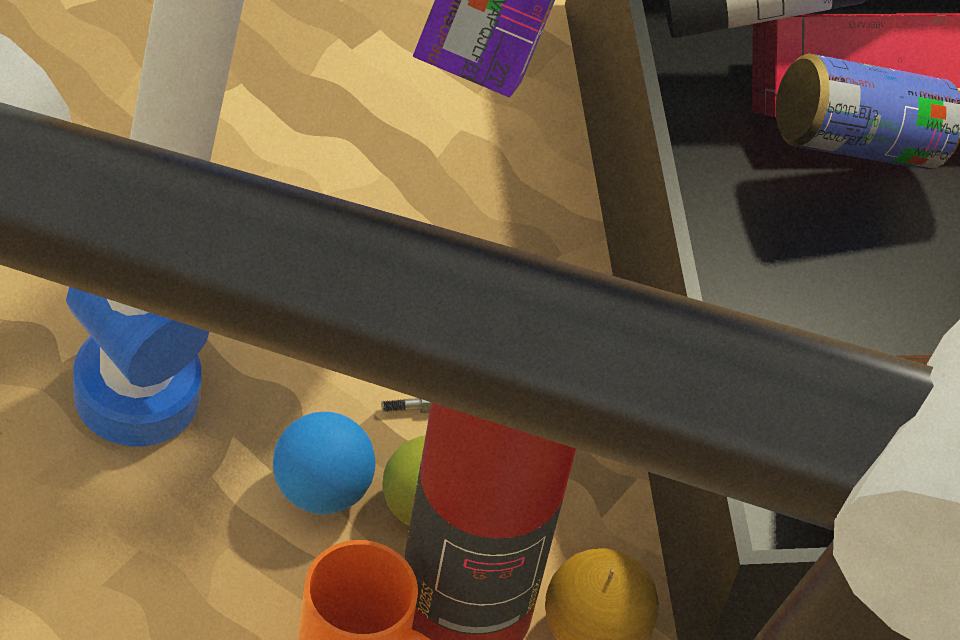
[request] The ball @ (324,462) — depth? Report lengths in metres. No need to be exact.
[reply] 1.7m from the camera.
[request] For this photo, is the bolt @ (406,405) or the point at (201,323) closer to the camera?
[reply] the point at (201,323)
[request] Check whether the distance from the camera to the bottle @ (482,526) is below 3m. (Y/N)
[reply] Y.
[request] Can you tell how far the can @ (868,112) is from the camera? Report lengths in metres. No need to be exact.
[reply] Looks like 1.8m.
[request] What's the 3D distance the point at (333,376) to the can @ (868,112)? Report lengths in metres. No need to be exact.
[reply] Estimated: 0.4m.
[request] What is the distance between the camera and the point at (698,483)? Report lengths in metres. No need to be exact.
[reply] Maybe 1.0m.
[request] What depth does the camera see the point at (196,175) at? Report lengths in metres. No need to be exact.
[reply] Depth: 1.1m.
